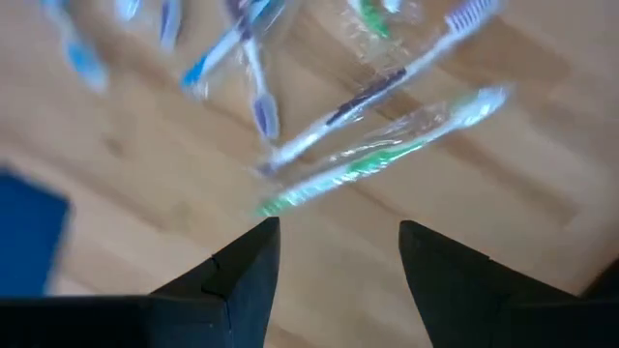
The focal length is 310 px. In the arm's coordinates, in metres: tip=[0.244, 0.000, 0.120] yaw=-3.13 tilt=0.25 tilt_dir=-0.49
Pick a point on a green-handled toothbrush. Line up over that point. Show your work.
Green-handled toothbrush: at (381, 159)
Where the gripper would land: (363, 165)
Error right in the image ≈ 0.012 m
Error up in the image ≈ 0.006 m
Image right, in the arm's axes = (cos(yaw), sin(yaw)) = (cos(-3.13), sin(-3.13)) = (-1.000, -0.012)
Image up, in the arm's axes = (-sin(yaw), cos(yaw)) = (0.012, -1.000)
Move = error right × image right + error up × image up = 0.012 × (-1.000, -0.012) + 0.006 × (0.012, -1.000) = (-0.012, -0.006) m
New position = tip + move = (0.244, 0.000) + (-0.012, -0.006) = (0.232, -0.006) m
Length of the move = √((-0.012)² + (-0.006)²) = 0.013 m
Lined up already (within 0.02 m)? 0.013 < 0.02, so yes
